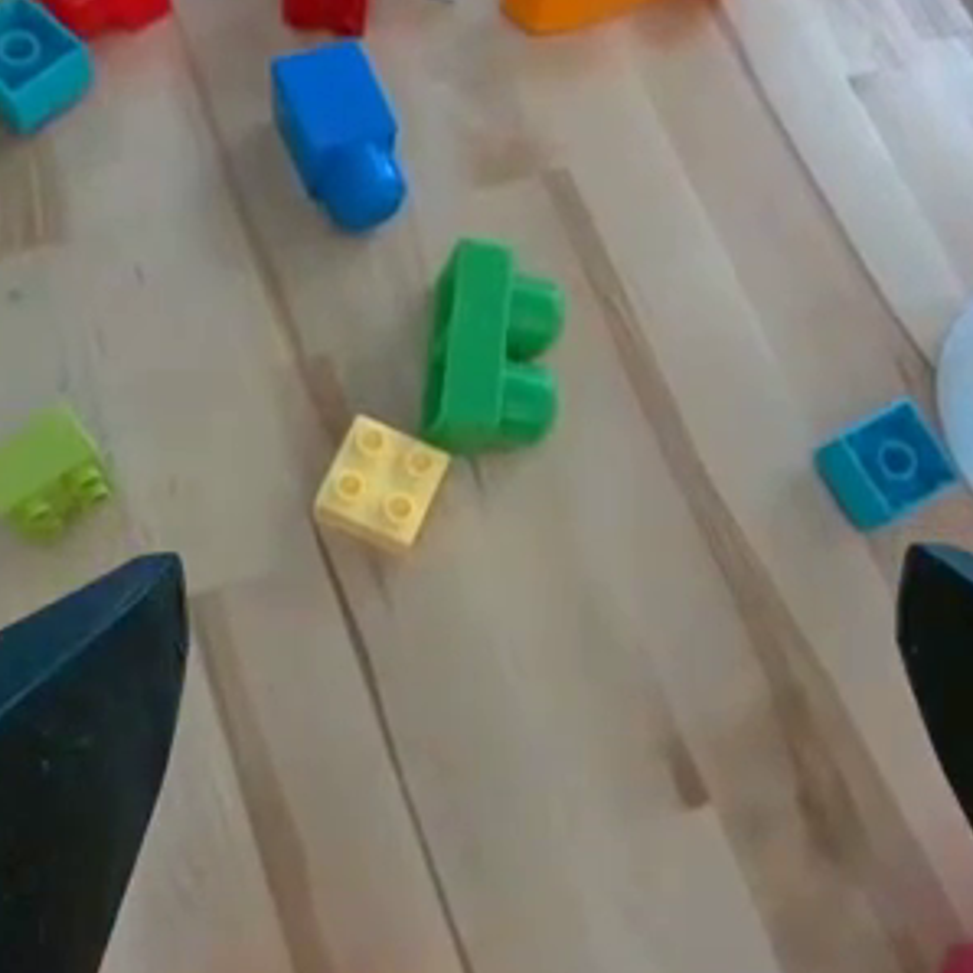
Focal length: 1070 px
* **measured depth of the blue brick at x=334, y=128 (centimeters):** 35.2
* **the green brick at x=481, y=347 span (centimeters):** 6.9
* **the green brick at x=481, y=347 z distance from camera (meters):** 0.332
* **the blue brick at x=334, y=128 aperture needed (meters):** 0.036
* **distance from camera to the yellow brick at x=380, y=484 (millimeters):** 323
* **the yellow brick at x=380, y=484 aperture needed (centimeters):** 3.1
